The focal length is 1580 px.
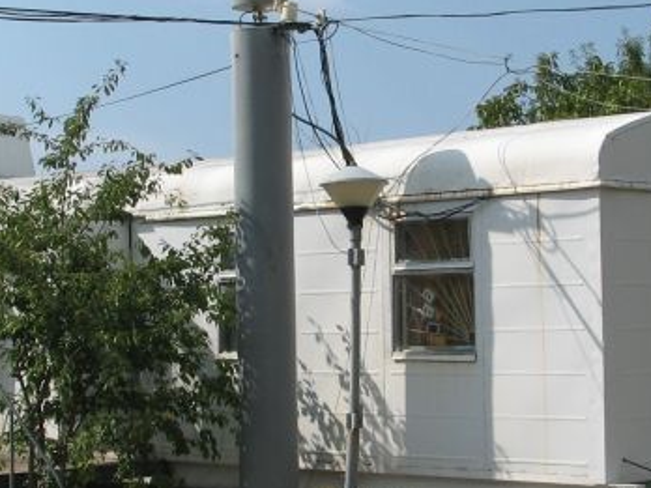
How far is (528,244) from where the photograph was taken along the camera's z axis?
35.2 ft

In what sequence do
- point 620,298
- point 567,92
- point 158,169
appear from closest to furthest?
point 620,298 < point 158,169 < point 567,92

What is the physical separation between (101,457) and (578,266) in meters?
3.93

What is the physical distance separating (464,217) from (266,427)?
2.04 m

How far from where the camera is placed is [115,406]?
11468 mm

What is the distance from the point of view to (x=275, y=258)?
36.9ft

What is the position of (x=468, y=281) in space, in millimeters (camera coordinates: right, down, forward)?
(1009, 264, 11138)

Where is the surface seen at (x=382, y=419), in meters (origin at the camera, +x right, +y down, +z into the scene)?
(0.41, 1.28, 11.46)

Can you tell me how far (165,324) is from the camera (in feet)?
37.5

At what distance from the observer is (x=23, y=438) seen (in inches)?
460

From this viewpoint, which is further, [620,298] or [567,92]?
[567,92]

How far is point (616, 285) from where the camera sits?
10479mm

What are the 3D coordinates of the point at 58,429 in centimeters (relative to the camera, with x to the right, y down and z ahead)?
(-202, 140, 1195)

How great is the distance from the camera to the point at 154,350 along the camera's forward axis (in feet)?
37.4

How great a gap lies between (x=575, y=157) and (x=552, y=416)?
173 centimetres

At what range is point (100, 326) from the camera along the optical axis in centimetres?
1121

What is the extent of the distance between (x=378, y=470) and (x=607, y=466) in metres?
1.86

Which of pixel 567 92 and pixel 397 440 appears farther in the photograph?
pixel 567 92

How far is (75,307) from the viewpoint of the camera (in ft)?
36.8

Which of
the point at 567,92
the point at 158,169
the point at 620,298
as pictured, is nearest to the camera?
the point at 620,298

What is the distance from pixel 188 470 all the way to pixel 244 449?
1688 mm

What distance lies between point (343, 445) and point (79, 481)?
194cm
